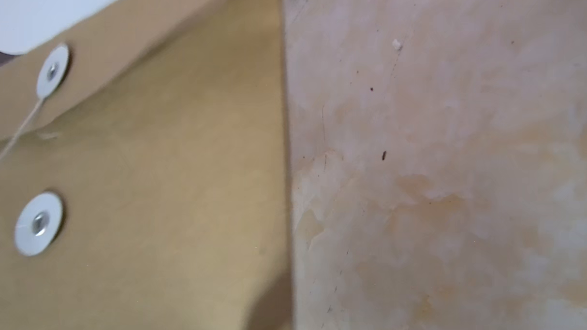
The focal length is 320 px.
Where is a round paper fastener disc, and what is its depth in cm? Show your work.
Location: (40, 216)
Opposite edges: (20, 251), (57, 196)
Size in pixels = √((57 - 20)² + (251 - 196)²) = 66 px
Real size ≈ 2.9 cm
Depth = focal length · real size / size in pixels = 320 · 2.9 / 66 = 14.1 cm
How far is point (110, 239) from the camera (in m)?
0.125
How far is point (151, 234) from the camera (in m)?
0.118
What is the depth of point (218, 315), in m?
0.103
